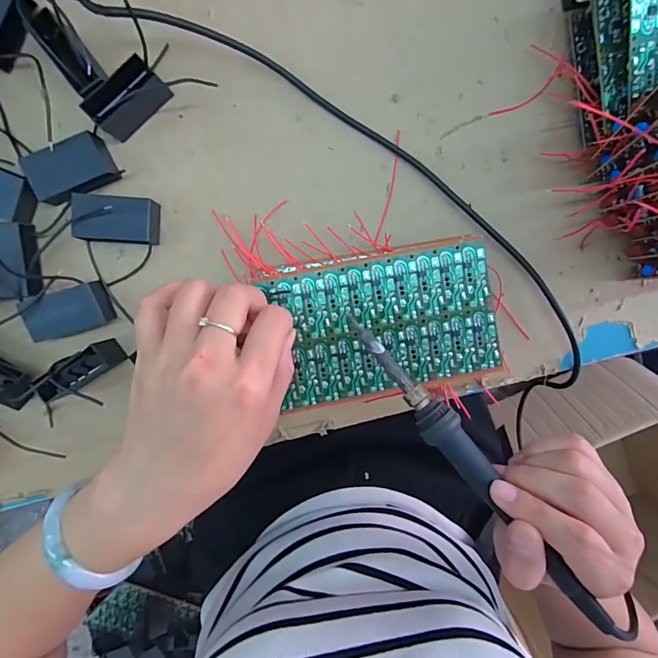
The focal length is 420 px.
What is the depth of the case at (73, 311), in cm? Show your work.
Endpoints: (25, 326), (109, 299)
Actual size ≈ 6.0 cm
Size in the image = sqrt((109 - 25)^2 + (326 - 299)^2) = 88 px
Distance from the camera = focal length * actual size / size in the image = 420 * 6.0 / 88 = 28.6 cm
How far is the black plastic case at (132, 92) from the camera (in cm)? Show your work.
Endpoints: (98, 126), (154, 73)
Actual size ≈ 4.9 cm
Size in the image = sqrt((154 - 98)^2 + (126 - 73)^2) = 77 px
Distance from the camera = focal length * actual size / size in the image = 420 * 4.9 / 77 = 26.7 cm
